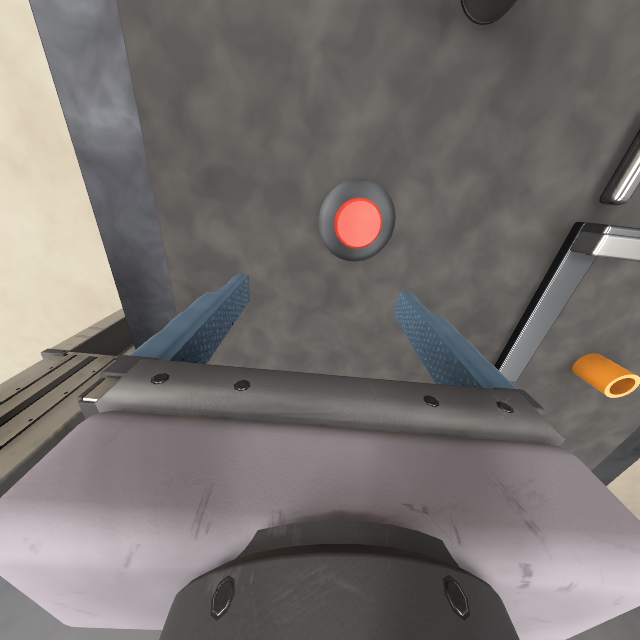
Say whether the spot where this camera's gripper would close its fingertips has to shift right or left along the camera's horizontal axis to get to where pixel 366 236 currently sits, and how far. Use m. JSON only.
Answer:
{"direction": "right", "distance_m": 0.050}

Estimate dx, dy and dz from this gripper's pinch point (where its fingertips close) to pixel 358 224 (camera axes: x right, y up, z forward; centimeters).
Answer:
(4.0, 8.6, 5.8)

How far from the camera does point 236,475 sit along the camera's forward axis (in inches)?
1.90

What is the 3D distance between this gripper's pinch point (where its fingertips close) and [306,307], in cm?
13.5

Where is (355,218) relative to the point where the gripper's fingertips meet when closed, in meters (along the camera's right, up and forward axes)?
(0.036, 0.091, 0.055)

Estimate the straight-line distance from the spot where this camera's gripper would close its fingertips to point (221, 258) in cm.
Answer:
17.7

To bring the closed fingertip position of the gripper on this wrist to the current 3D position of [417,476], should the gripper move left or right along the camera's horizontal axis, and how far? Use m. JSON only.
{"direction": "right", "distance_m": 0.018}

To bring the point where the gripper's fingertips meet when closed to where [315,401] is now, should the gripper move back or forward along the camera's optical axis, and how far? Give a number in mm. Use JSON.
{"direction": "back", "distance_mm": 138}

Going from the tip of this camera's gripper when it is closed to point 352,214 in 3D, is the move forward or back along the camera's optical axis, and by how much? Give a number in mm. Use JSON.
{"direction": "forward", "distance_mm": 53}

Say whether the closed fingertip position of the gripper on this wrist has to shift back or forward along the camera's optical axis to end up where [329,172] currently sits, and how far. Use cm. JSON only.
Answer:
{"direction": "forward", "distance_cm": 5.7}

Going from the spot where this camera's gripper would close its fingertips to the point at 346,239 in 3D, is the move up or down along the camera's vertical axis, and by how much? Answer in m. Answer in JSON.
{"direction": "up", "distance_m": 0.071}

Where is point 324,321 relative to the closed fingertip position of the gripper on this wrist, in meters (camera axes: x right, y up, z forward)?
(0.003, -0.023, 0.144)

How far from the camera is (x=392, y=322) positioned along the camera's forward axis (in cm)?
35.1

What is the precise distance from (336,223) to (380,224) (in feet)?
0.162

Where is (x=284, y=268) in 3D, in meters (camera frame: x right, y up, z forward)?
(-0.047, 0.068, 0.314)

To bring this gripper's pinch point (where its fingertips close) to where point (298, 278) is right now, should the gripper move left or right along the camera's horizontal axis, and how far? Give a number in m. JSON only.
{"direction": "left", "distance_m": 0.033}

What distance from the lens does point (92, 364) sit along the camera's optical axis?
514mm

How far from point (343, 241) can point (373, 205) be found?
4.9 cm

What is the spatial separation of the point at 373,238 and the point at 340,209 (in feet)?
0.162

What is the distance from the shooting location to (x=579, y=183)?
10.51 inches
